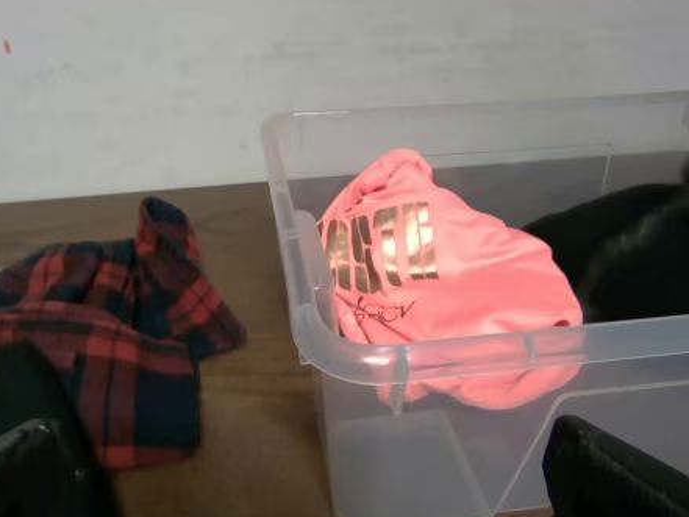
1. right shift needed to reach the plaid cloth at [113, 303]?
nope
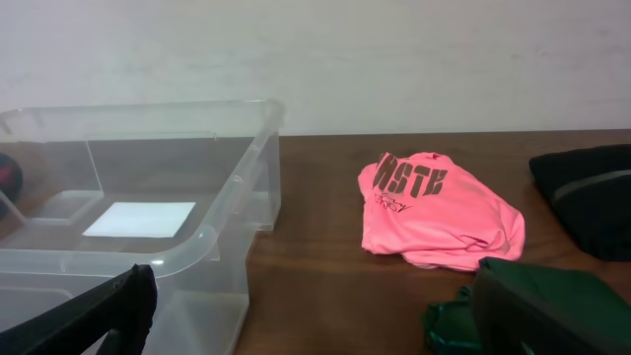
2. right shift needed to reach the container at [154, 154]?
nope
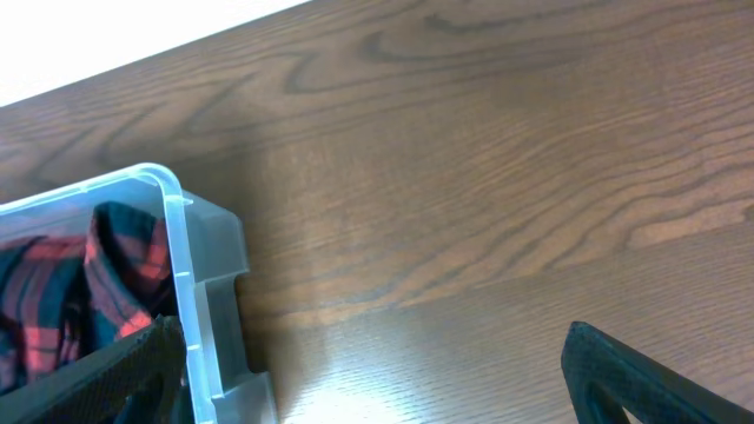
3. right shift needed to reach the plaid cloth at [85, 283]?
nope
